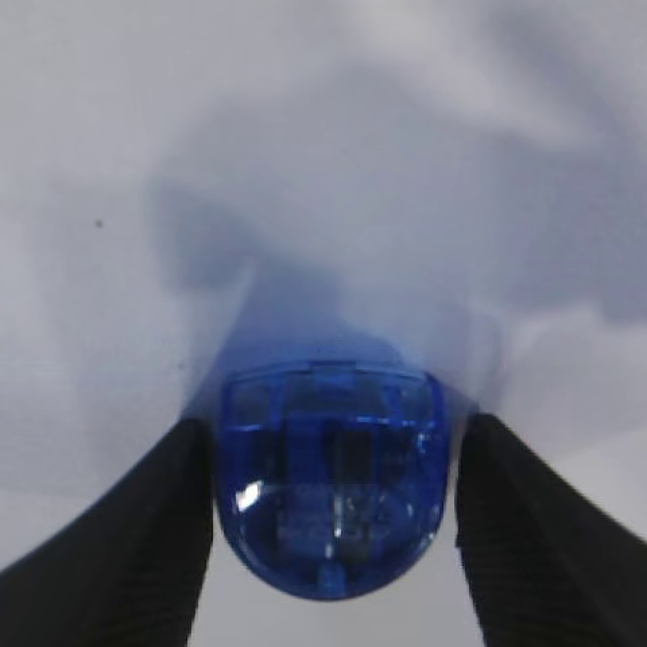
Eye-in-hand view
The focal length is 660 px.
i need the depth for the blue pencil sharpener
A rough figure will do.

~10cm

